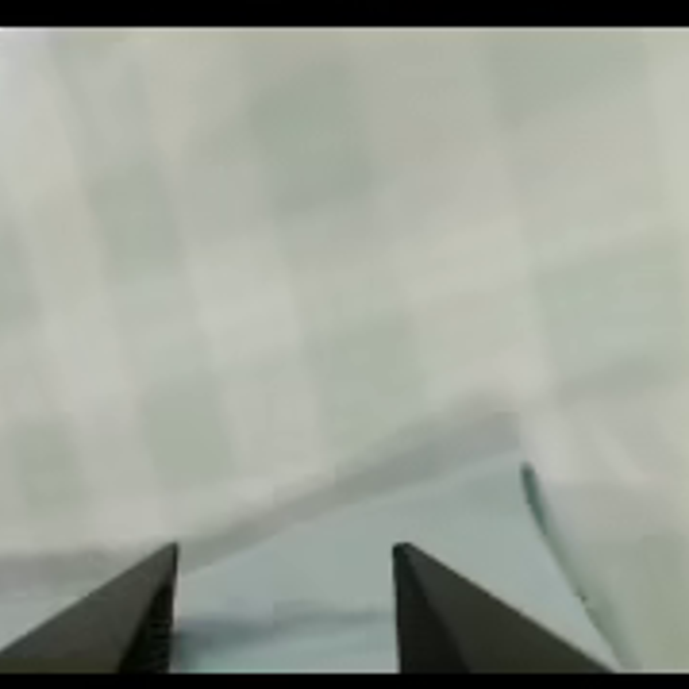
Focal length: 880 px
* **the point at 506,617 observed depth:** 15.2 cm
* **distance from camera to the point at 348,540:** 30.6 cm
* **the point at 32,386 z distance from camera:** 36.5 cm
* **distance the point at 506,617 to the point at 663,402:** 12.2 cm
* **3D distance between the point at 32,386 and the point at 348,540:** 15.5 cm
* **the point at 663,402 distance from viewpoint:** 25.3 cm
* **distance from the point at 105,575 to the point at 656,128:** 26.9 cm
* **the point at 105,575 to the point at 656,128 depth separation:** 12.1 cm
